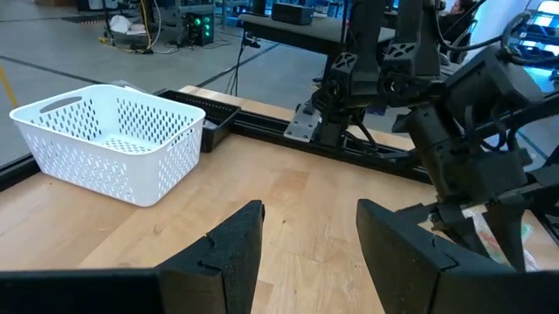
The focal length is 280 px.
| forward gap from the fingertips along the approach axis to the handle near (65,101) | 291 millimetres. |
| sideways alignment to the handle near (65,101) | Left: 309 millimetres. |
